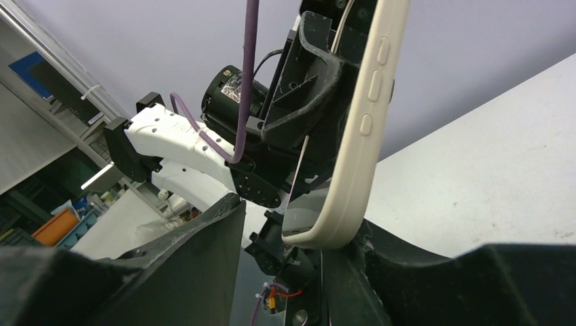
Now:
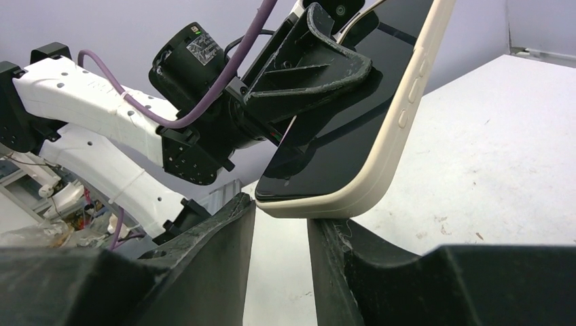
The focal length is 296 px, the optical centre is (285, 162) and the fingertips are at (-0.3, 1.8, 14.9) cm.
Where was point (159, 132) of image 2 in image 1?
[227, 164]
